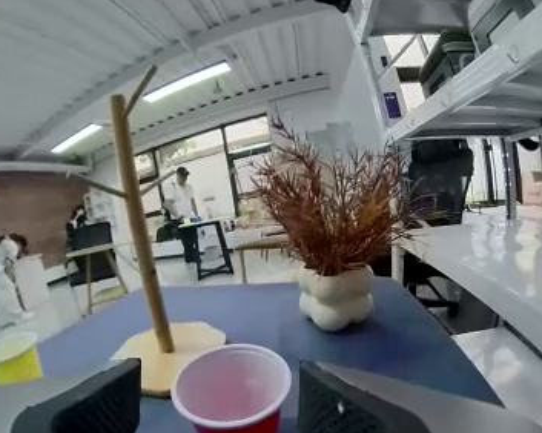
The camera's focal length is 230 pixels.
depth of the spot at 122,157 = 23 cm
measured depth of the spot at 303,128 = 387 cm
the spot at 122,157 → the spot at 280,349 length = 30 cm
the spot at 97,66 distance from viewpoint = 209 cm
